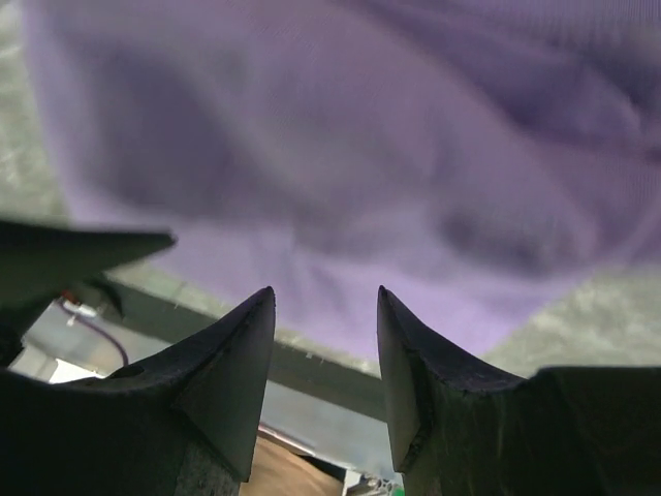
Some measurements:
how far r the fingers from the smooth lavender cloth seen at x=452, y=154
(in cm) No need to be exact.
7 cm.

